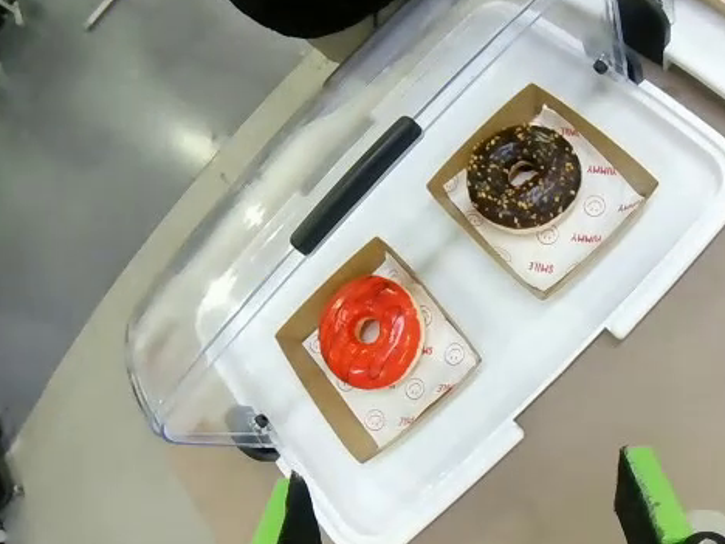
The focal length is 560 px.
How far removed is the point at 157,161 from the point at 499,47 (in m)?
1.954

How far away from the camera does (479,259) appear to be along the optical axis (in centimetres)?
45.6

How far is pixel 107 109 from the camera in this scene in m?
2.294

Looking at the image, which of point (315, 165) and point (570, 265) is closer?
point (315, 165)

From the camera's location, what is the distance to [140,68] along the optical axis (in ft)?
7.403

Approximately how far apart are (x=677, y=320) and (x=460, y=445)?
19.8 centimetres

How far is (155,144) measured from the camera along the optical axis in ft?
6.744

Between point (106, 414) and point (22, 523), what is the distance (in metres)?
0.842

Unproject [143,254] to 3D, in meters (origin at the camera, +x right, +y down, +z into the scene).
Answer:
(-0.795, -0.068, 1.930)

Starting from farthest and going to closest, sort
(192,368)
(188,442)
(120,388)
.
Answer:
(120,388)
(188,442)
(192,368)

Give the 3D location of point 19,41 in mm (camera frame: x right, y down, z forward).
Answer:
(-2373, -1599, 3119)

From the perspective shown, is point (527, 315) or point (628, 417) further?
point (527, 315)

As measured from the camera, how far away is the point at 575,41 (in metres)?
0.445

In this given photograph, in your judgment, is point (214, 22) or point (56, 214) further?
point (56, 214)

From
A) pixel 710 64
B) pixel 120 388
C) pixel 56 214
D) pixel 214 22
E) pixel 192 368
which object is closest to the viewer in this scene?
pixel 192 368

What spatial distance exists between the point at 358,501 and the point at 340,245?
0.226 meters

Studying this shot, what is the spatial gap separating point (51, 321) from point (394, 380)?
7.043ft

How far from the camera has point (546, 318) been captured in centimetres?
42.0

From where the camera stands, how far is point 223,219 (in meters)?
0.374

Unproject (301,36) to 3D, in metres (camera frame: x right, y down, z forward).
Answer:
(-0.108, -0.395, 0.885)

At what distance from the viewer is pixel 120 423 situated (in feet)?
5.900

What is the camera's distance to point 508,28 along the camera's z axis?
0.295 metres

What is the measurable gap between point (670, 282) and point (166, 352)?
357 mm
